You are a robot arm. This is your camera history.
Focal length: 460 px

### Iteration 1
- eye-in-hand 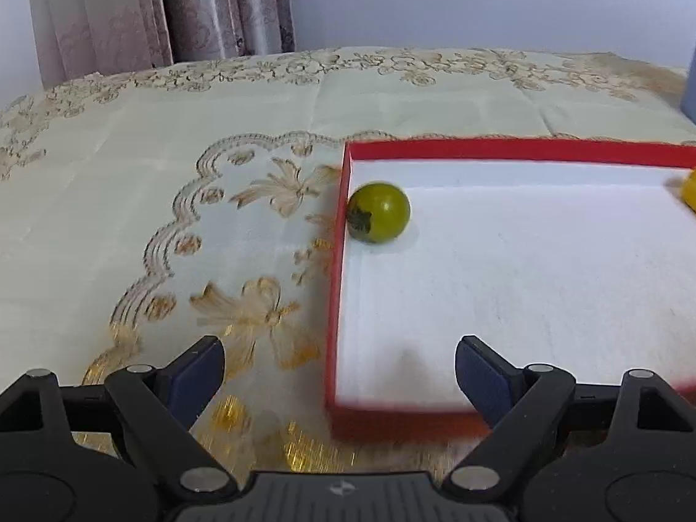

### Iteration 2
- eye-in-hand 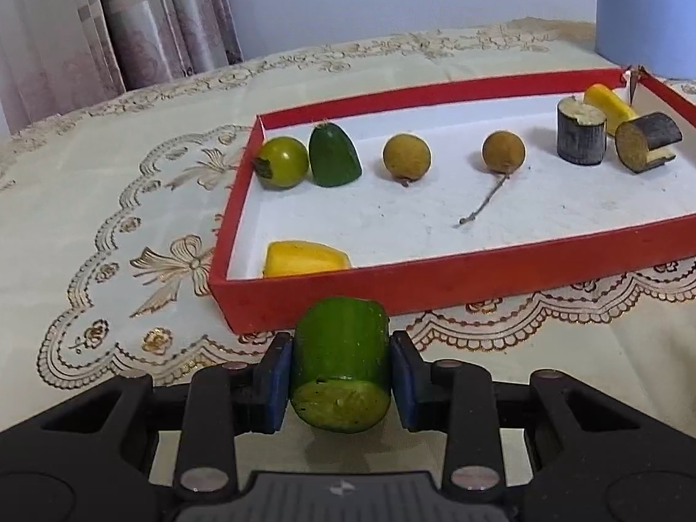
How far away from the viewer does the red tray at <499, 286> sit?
19.6 centimeters
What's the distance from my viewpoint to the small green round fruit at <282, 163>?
29.1 centimeters
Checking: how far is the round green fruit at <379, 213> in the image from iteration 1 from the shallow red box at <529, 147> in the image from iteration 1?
12.5 centimeters
